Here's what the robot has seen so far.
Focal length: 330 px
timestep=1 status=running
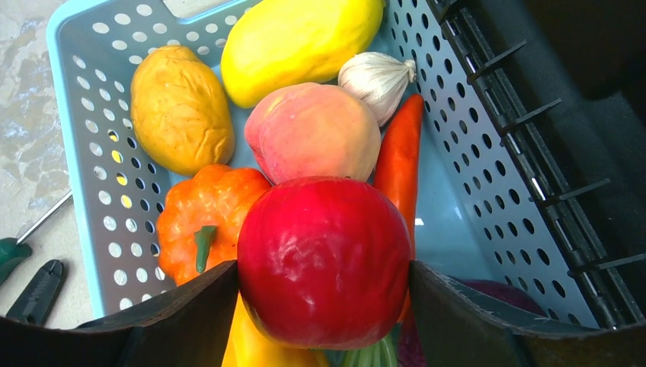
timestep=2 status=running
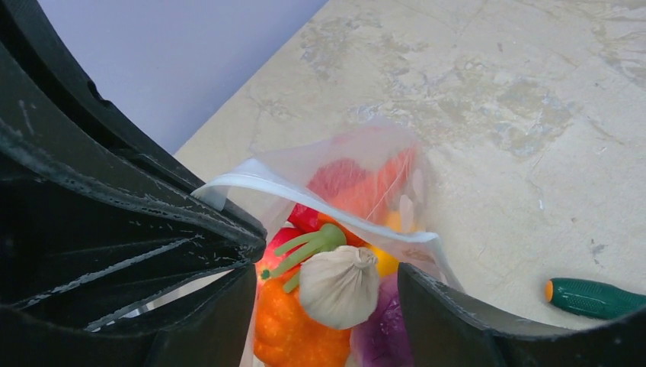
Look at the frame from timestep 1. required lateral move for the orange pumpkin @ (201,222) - left
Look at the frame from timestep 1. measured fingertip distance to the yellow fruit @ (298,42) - 14.0 centimetres
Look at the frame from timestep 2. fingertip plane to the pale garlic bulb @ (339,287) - 1.0 centimetres
